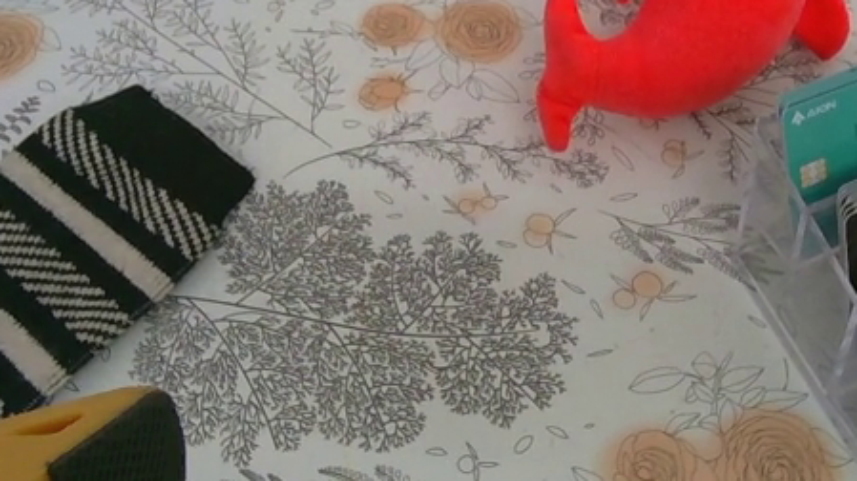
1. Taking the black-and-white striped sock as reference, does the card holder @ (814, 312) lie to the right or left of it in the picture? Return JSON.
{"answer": "right"}
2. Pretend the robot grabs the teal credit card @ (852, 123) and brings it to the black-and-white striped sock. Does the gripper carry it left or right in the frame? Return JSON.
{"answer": "left"}
